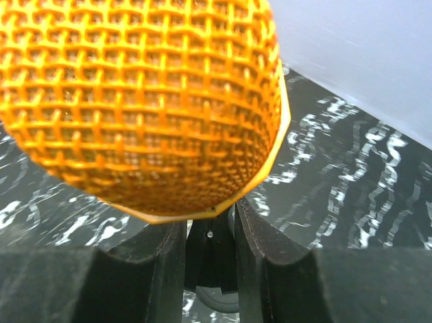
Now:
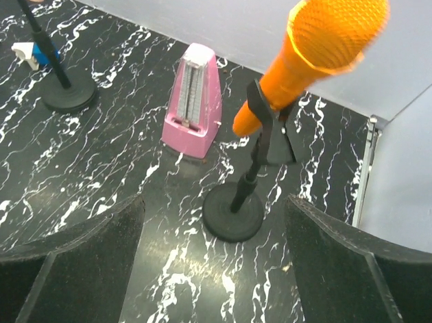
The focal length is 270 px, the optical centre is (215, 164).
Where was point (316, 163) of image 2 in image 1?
[376, 222]
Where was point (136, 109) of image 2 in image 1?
hidden
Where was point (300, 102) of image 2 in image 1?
[369, 136]
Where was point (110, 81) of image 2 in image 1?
hidden
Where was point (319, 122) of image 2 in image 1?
[391, 166]
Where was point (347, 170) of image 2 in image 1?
[416, 236]
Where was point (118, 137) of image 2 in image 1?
hidden
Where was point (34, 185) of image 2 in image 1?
[45, 189]
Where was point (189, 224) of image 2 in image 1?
hidden
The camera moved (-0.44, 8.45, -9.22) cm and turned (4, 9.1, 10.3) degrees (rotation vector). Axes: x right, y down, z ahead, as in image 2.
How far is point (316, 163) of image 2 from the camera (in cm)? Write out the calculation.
Same point in image 1: (376, 222)
Lens distortion: small
Corrected for the turn = (376, 222) rotated by (-4, -9.1, -10.3) degrees = (333, 212)
Parallax in y = 212 - 163 = 49 px
Pixels from centre = 212 - 164 = 48 px
Depth = (focal length · move down - pixels from centre · move ahead) / parallax = (270 · 8.45 - 48 · (-9.22)) / 49 = (2281.5 - (-442.56)) / 49 = 2724.06 / 49 = 55.6 cm
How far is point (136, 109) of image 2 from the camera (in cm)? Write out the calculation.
Same point in image 1: hidden, so can't triangulate
Depth ≈ 56.1 cm
